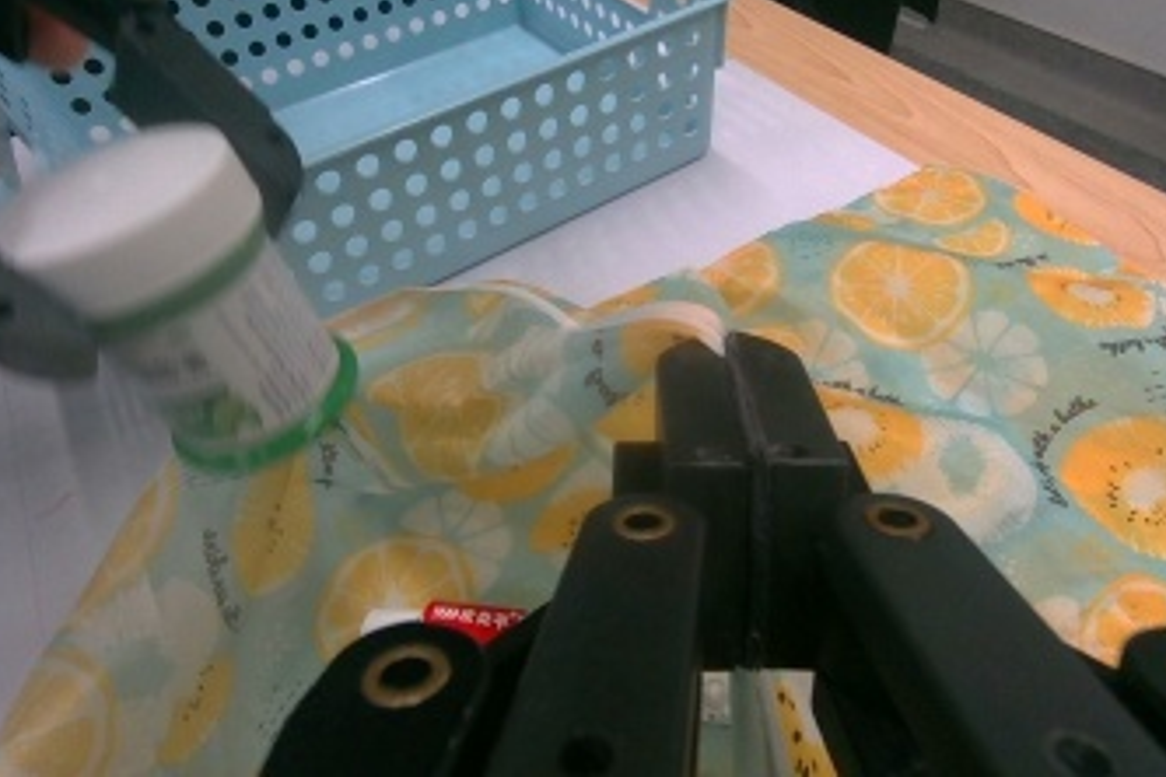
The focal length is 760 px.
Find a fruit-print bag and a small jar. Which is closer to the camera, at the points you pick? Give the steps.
Fruit-print bag: at (1164, 474), depth ≈ 24.2 cm
Small jar: at (138, 232), depth ≈ 11.6 cm
Depths: 11.6 < 24.2
Closer to the camera: small jar
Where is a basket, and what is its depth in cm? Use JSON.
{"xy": [488, 96], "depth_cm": 28.5}
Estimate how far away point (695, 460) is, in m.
0.080
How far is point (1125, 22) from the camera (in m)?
1.477
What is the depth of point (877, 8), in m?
1.445
